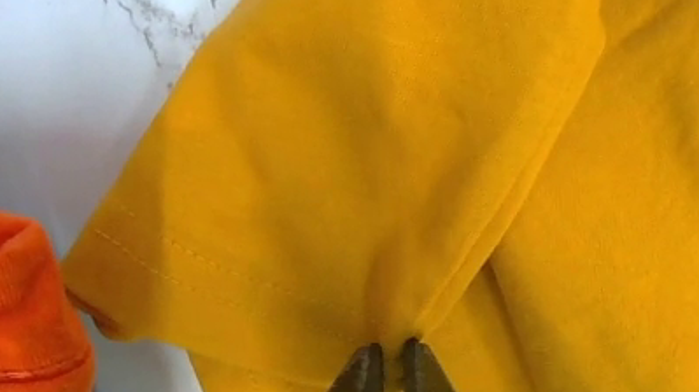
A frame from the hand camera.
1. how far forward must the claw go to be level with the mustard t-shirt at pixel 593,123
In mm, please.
31 mm
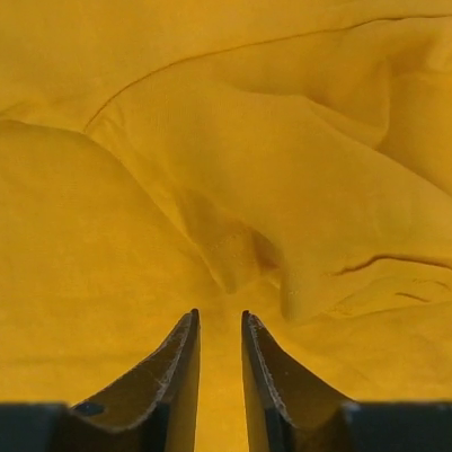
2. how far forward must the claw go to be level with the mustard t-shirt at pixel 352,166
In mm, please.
47 mm
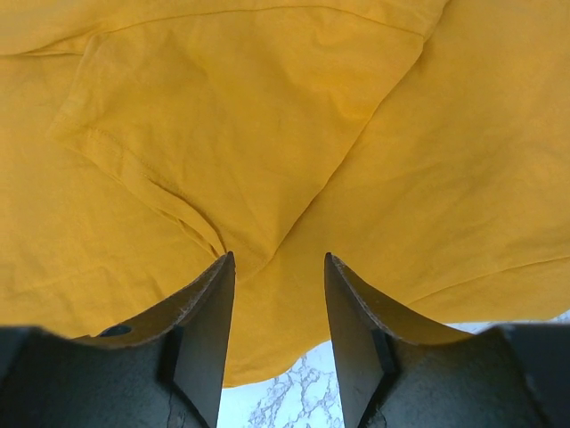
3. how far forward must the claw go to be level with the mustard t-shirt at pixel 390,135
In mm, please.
97 mm
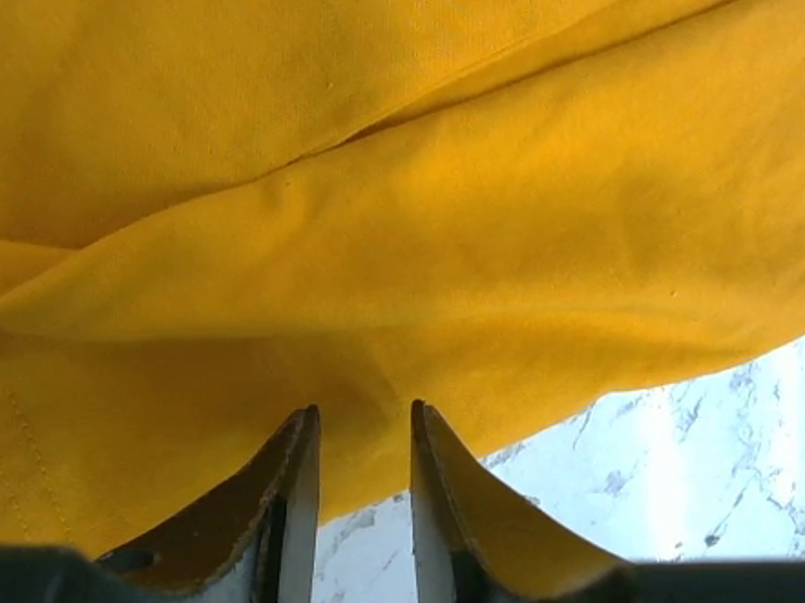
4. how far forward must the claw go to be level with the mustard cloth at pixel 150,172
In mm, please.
22 mm
